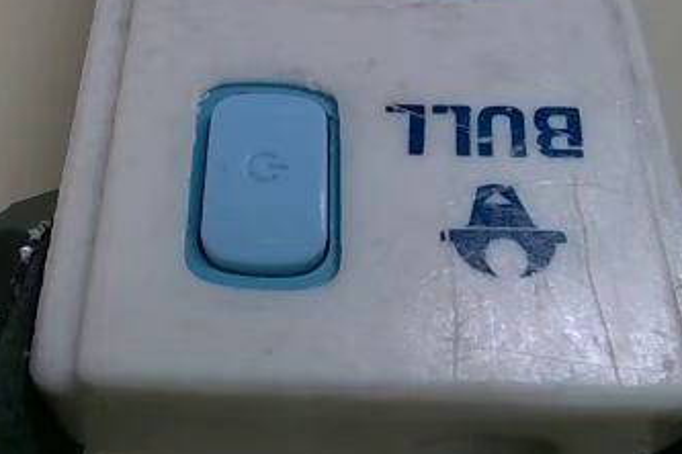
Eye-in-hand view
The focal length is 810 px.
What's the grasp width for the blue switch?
11 mm
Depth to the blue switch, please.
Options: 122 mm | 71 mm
71 mm
